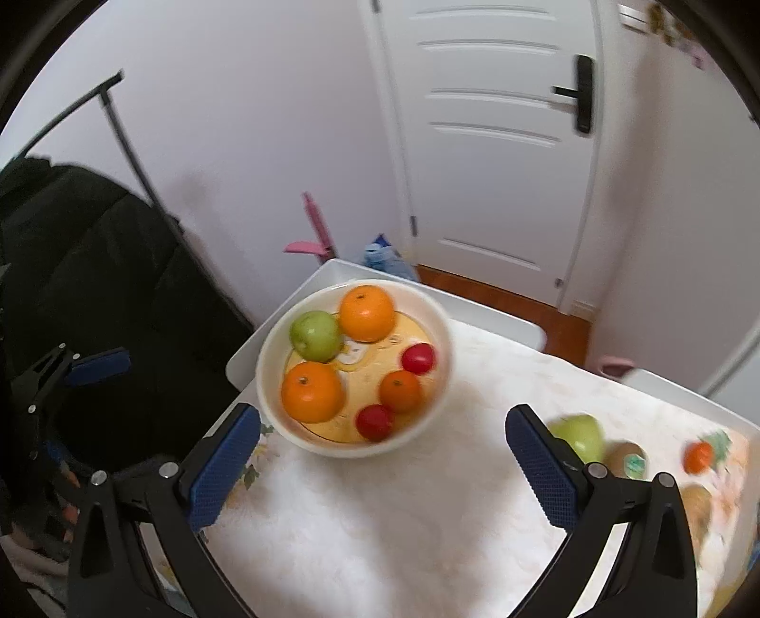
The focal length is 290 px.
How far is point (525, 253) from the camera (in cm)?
110.7
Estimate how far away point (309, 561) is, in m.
0.177
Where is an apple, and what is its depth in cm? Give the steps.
Position in the image: (315, 333)
Edge pixels: (292, 345), (339, 329)
Apparent size = √((339 − 292)² + (345 − 329)²) = 50 px
Actual size ≈ 4.9 cm
Distance from the camera = focal length × actual size / apparent size = 290 × 4.9 / 50 = 28.4 cm
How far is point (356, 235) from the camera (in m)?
1.115
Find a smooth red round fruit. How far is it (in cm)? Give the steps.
Position in the image: (373, 421)
Edge pixels: (355, 423), (392, 423)
Apparent size = 392 − 355 = 37 px
Actual size ≈ 3.0 cm
Distance from the camera = focal length × actual size / apparent size = 290 × 3.0 / 37 = 23.5 cm
